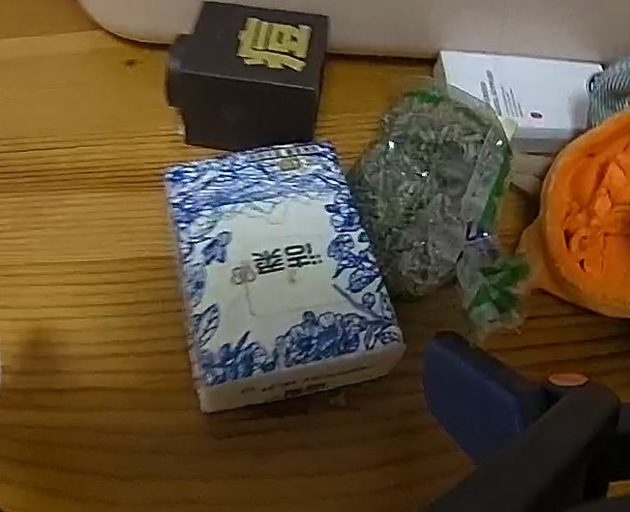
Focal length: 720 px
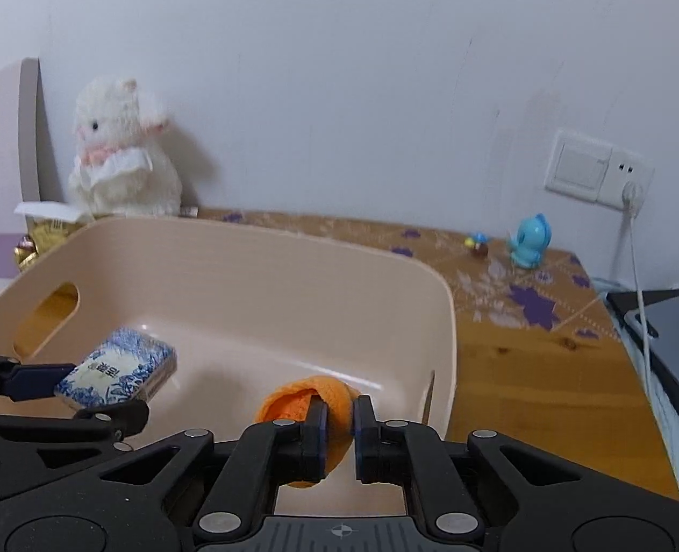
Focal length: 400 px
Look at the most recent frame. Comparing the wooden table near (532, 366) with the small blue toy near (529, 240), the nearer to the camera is the wooden table.
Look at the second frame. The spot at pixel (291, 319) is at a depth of 12 inches.
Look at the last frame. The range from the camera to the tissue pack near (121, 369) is 7 inches.
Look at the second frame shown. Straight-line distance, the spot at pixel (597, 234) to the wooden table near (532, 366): 12 inches.
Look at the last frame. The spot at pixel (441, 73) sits 17 inches from the camera.
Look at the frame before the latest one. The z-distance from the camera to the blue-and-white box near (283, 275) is 7 inches.
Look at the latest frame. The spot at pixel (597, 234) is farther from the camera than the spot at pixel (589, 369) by 7 inches.
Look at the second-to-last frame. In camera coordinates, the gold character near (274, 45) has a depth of 8 inches.
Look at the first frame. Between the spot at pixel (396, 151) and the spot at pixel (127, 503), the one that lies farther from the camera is the spot at pixel (396, 151).
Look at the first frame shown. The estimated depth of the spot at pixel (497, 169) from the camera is 6 inches.
